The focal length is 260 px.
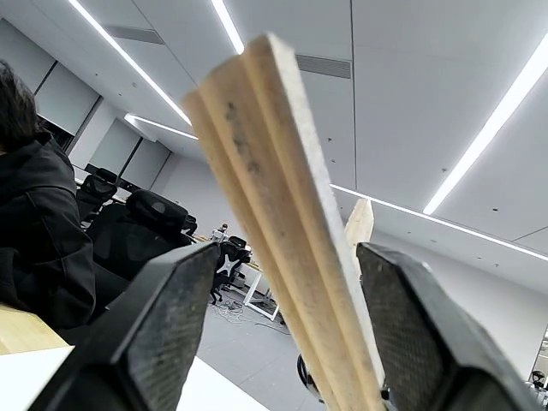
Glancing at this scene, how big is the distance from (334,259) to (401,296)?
49mm

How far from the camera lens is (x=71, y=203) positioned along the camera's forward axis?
27.63 inches

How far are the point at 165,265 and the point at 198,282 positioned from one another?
0.014 m

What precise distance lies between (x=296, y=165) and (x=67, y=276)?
2.519 feet

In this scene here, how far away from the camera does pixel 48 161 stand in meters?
0.692

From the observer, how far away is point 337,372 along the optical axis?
0.438 ft

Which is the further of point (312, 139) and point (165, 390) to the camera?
point (312, 139)

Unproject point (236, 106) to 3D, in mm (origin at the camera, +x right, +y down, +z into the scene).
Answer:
(-16, -42, 93)

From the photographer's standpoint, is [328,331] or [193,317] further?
[328,331]

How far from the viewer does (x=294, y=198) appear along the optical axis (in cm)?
10.3

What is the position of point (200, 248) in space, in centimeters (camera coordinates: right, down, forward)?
(-2.6, 0.8, 8.4)

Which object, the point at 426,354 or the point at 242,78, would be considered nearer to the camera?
the point at 426,354

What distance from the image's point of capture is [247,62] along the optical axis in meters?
0.087

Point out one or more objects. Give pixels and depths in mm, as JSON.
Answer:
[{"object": "wooden bar", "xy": [282, 223], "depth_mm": 108}]

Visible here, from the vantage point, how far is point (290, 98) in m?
0.091

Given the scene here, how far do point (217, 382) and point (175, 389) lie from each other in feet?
2.105

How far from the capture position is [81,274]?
66.6cm

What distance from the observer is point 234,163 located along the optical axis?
3.98 inches
